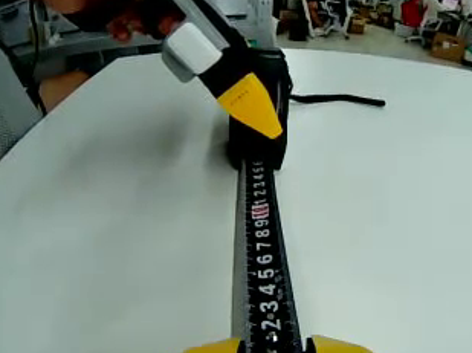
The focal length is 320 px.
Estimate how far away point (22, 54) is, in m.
0.913
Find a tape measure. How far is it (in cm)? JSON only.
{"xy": [272, 340], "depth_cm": 11.7}
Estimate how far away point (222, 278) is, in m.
0.168
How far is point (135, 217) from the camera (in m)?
0.200
